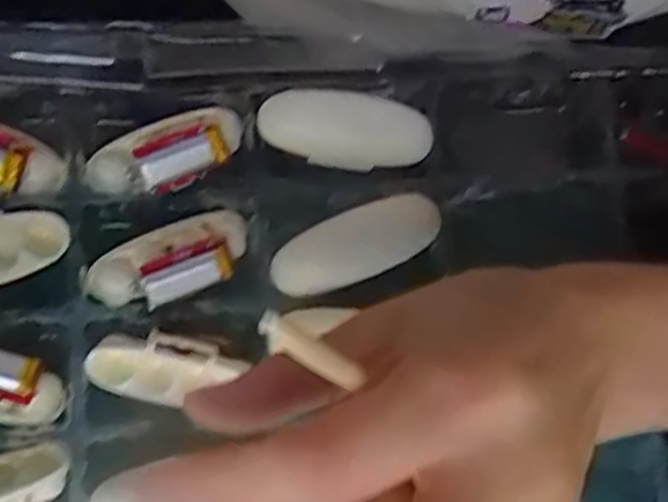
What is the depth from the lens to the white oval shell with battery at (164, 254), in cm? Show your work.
Opposite edges: (83, 289), (245, 221)
Physical size across the view ≈ 6.8 cm
Size in pixels = sqrt((245 - 83)^2 + (289 - 221)^2) = 176 px
Focal length ≈ 730 px
Distance = focal length * physical size / size in pixels = 730 * 6.8 / 176 = 28.2 cm
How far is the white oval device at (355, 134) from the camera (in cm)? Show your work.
Opposite edges: (256, 117), (433, 142)
Physical size across the view ≈ 7.2 cm
Size in pixels = sqrt((433 - 256)^2 + (142 - 117)^2) = 179 px
Distance = focal length * physical size / size in pixels = 730 * 7.2 / 179 = 29.4 cm
